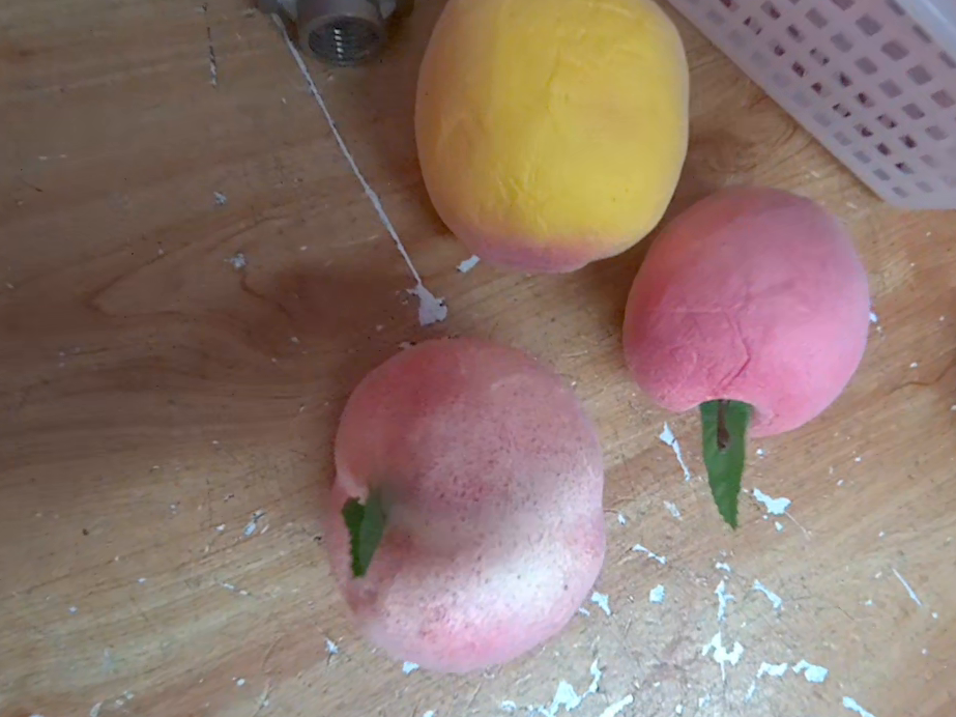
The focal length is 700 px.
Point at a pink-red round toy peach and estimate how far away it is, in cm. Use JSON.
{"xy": [462, 540], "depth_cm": 15.9}
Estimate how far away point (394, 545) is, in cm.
15.9
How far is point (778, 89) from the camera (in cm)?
25.9
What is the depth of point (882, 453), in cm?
28.8
